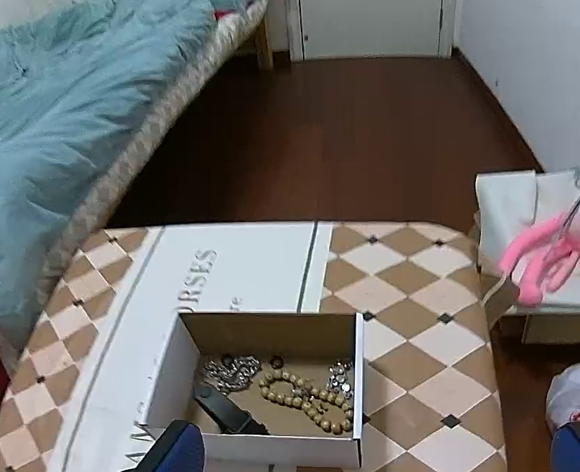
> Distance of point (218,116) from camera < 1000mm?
No.
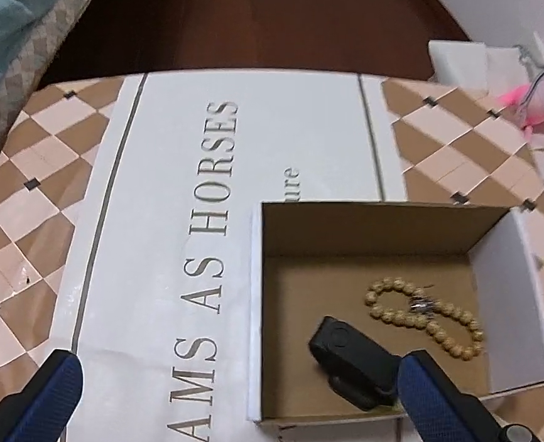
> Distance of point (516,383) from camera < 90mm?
No.
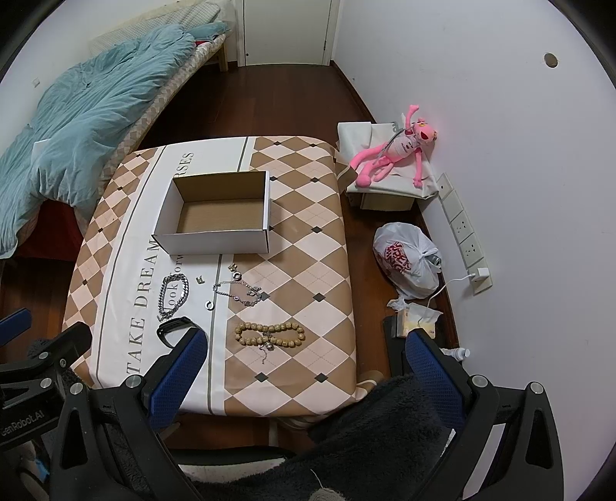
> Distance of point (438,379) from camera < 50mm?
No.
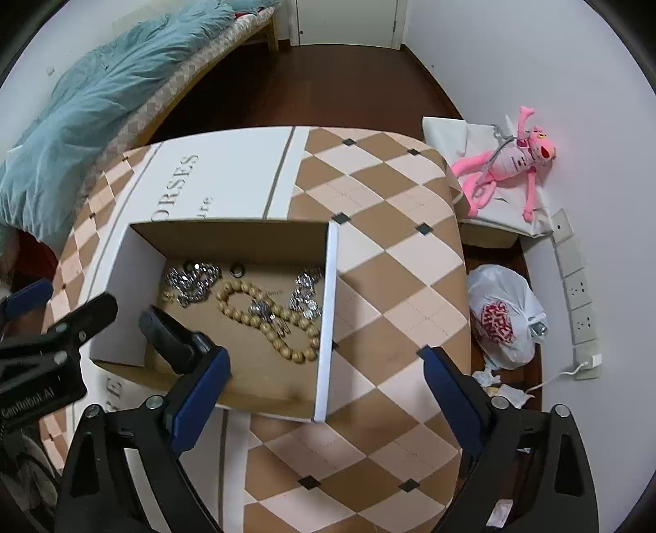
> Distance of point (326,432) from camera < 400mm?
Yes.
